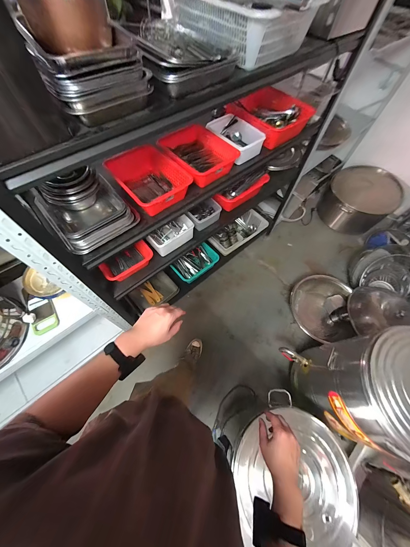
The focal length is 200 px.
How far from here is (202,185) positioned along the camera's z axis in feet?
2.74

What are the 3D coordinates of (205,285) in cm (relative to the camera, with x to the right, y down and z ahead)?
(0.5, 11.4, 196.0)

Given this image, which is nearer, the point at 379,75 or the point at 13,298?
the point at 13,298

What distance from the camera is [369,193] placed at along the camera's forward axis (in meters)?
1.99

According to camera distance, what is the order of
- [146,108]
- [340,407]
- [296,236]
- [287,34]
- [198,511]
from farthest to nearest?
[296,236] > [340,407] > [287,34] > [146,108] > [198,511]

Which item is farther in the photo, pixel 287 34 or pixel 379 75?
pixel 379 75

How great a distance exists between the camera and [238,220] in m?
1.76

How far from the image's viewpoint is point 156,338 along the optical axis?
1.596ft

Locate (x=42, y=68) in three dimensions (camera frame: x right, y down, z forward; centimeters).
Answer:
(-29.4, -37.1, 37.1)

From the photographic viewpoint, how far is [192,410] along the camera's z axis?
53.37 inches

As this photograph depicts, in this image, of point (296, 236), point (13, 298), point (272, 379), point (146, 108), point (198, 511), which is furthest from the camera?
point (296, 236)

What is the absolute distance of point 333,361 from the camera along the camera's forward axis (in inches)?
37.92

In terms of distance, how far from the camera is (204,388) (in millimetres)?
1422

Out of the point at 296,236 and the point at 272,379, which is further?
the point at 296,236

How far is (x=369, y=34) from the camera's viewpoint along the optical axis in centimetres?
87.2

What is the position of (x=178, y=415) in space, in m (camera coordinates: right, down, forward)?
(-0.065, 0.354, 0.510)

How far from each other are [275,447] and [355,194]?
2.42 meters

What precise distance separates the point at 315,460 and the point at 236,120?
4.961 ft

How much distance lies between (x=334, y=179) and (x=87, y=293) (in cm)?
254.2

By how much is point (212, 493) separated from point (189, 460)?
56 mm

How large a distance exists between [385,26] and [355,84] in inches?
37.02

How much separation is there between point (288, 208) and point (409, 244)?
1070 millimetres

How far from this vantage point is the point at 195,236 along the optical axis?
1.12 m
